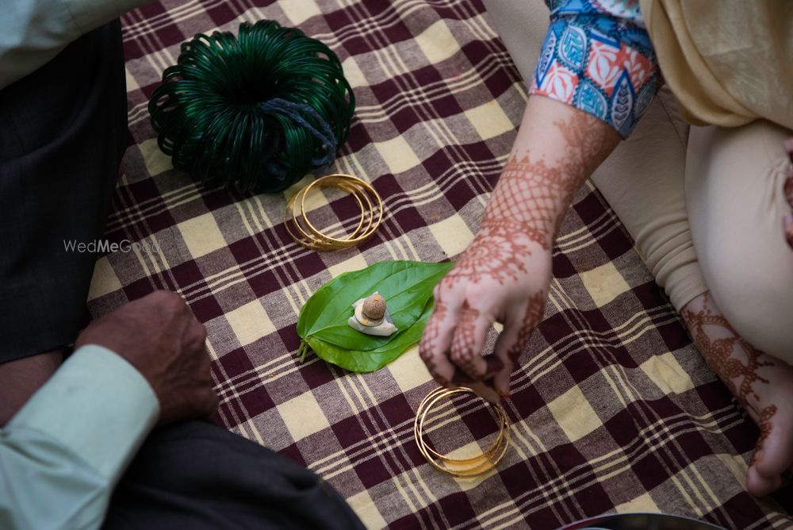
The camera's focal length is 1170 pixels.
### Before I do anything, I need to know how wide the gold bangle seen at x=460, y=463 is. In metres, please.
I'd estimate 0.064 metres.

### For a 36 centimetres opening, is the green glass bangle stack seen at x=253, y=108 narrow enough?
Yes.

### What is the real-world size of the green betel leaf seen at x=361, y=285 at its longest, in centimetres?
I'd put the green betel leaf seen at x=361, y=285 at 12.1 centimetres.

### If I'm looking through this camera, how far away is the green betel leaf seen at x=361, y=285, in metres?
Close to 0.840 metres.

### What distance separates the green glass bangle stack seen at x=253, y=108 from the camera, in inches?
Looks like 34.2 inches.

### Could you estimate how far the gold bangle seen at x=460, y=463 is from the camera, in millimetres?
That's 779 millimetres.

